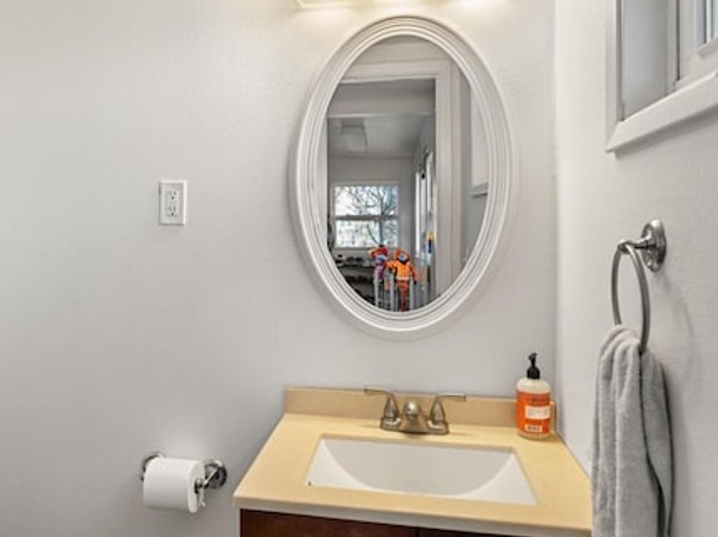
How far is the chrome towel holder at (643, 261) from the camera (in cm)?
86.0
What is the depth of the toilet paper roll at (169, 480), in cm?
158.0
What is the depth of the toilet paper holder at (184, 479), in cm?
167.3
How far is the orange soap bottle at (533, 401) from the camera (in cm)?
146.1
